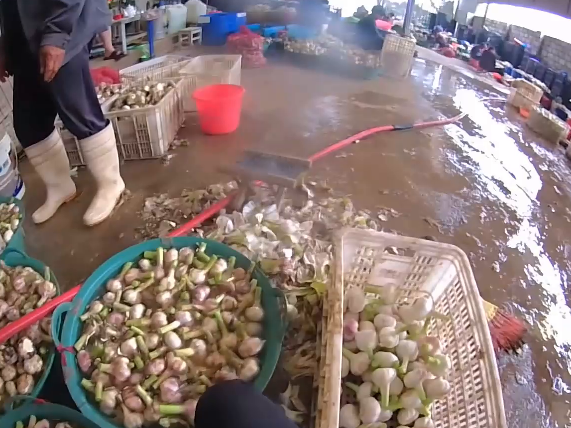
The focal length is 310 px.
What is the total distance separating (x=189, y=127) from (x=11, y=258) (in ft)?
4.02

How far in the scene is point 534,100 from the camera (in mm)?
3591

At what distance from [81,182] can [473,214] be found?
6.493 ft

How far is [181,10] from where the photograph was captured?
3.37 m

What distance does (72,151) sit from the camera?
52.28 inches

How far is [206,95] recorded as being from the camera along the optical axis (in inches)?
59.15

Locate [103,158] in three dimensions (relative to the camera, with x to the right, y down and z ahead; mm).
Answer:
(-696, -235, 1027)

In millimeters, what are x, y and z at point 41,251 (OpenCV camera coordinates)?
(-973, 105, 935)

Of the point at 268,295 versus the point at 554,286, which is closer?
the point at 268,295

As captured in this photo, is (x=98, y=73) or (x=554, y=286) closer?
(x=554, y=286)

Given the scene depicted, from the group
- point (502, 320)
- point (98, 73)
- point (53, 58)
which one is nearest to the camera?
point (53, 58)

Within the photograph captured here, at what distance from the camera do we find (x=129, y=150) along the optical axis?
1.38 meters

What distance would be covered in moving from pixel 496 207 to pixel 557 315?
0.72 m

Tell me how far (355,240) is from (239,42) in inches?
95.93

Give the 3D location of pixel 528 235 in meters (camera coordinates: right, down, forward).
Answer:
(1.315, 0.061, 1.283)

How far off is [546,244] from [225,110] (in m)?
1.91

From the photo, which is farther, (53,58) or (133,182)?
(133,182)

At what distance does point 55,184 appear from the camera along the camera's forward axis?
1.05 m

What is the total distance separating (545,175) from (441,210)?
5.876ft

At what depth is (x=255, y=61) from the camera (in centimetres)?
251.8

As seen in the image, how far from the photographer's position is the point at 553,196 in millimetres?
1751

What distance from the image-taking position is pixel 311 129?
1.77m

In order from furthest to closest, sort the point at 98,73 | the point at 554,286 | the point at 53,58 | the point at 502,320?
1. the point at 98,73
2. the point at 554,286
3. the point at 502,320
4. the point at 53,58
